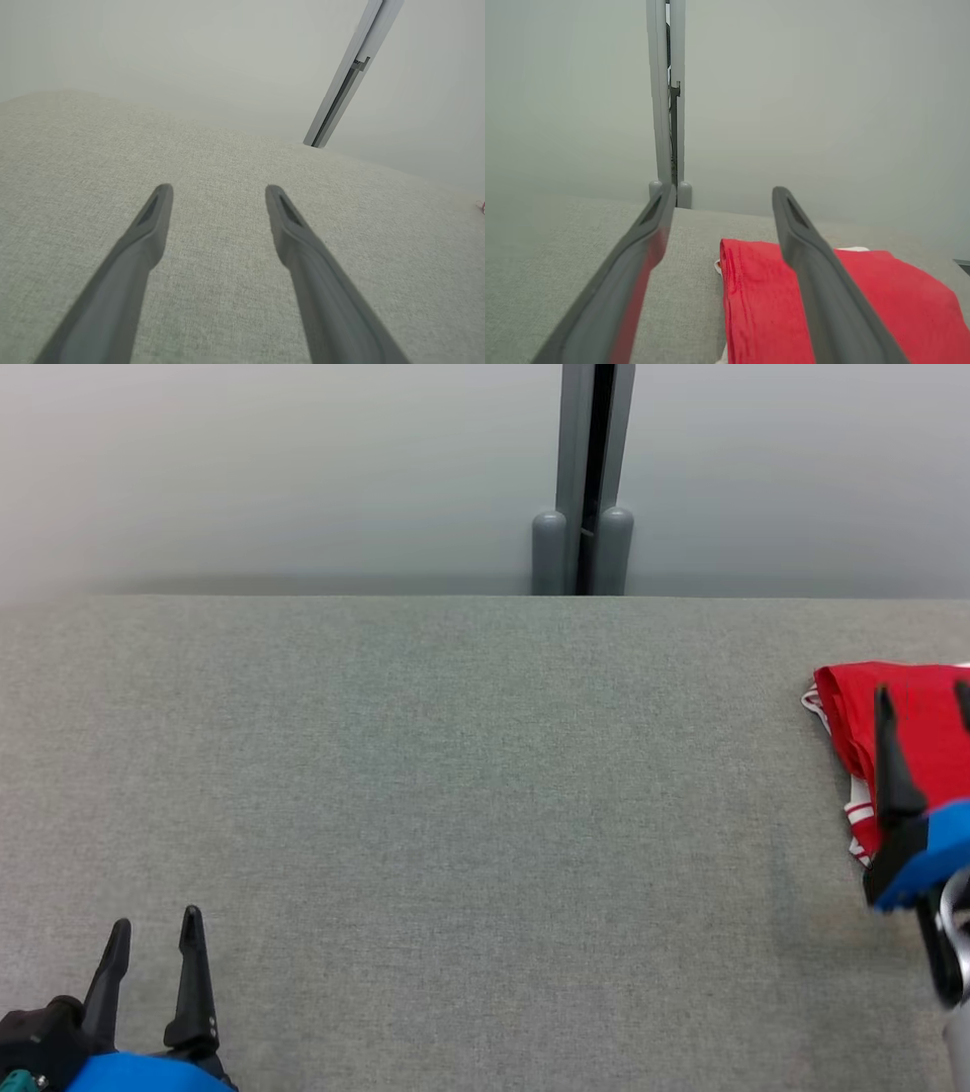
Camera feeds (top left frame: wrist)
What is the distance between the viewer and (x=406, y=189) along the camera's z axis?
14.57 inches

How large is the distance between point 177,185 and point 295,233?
187mm

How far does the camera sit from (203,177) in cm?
26.8

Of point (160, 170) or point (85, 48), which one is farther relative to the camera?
point (85, 48)

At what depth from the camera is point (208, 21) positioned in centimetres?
56.7

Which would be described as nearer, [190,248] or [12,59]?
[190,248]

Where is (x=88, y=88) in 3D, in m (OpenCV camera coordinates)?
(-0.441, -0.268, 0.670)

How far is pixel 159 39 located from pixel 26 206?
557 mm

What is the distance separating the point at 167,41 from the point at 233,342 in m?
0.657

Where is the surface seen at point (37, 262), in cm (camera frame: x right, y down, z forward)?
(-13.5, 5.4, 15.3)

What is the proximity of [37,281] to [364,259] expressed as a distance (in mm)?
253

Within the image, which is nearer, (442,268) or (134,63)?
(442,268)

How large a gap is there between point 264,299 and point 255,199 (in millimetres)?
105

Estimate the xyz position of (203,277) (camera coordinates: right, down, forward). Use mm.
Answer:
(-27, 68, 177)

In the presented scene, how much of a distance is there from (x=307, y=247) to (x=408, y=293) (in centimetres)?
20.0

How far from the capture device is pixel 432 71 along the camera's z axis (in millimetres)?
626

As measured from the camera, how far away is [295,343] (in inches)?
6.36

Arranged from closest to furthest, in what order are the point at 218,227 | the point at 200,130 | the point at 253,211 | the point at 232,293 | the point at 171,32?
the point at 232,293 → the point at 218,227 → the point at 253,211 → the point at 200,130 → the point at 171,32

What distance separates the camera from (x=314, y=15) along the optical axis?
557 mm

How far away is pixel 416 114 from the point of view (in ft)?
2.288

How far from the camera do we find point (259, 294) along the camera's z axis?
0.588 feet

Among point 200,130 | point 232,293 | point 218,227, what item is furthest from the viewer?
point 200,130

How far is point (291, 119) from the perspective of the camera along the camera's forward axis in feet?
2.346
